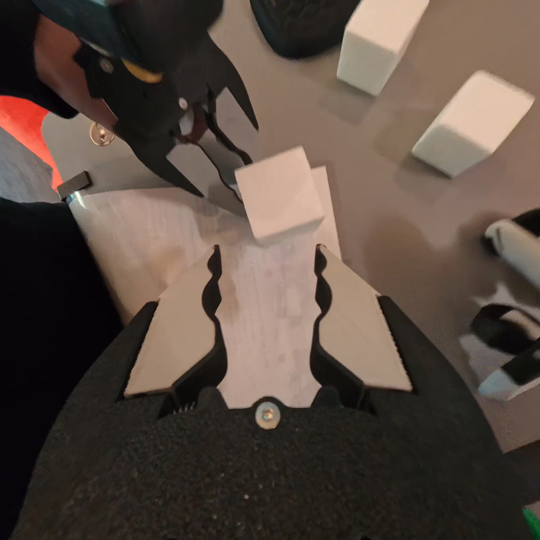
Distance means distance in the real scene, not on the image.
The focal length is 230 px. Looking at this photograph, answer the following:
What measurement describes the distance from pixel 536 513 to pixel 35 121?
158.1 centimetres

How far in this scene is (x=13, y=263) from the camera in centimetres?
18.9

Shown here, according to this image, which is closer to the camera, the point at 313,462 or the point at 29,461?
the point at 313,462

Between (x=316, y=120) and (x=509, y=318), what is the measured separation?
9.93 inches

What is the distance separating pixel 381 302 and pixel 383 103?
0.245 metres

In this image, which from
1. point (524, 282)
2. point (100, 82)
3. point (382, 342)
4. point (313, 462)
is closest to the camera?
point (313, 462)

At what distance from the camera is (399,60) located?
0.761 feet

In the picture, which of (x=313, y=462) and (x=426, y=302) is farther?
(x=426, y=302)

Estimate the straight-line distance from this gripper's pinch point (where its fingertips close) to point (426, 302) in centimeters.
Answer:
17.7

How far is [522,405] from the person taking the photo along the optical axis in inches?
8.30

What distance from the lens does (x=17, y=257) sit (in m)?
0.193

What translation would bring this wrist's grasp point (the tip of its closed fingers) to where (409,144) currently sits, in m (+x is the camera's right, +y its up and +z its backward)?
(0.142, 0.113, -0.077)

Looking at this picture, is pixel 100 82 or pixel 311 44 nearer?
pixel 100 82

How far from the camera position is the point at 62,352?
188 mm

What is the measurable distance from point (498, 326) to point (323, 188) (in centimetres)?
18.7

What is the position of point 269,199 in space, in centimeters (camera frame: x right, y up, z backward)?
(0.0, 4.5, -14.6)

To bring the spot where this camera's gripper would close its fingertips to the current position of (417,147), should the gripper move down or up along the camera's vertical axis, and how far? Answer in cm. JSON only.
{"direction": "up", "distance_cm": 10.3}

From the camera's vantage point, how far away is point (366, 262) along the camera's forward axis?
0.233m

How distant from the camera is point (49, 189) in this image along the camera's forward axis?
1.204m

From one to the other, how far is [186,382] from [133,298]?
0.221 meters

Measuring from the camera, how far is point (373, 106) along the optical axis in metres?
0.235

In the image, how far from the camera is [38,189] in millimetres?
1210

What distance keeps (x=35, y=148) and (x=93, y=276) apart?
116.8 cm

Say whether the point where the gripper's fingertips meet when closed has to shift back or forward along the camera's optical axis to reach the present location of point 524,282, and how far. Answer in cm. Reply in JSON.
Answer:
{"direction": "forward", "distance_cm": 6.0}

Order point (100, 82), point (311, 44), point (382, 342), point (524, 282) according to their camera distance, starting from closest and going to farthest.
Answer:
point (382, 342), point (100, 82), point (524, 282), point (311, 44)

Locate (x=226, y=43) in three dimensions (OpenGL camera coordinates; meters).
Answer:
(-0.050, 0.259, -0.258)

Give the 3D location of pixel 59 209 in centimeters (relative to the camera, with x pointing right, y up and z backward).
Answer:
(-23.5, 6.7, -25.2)
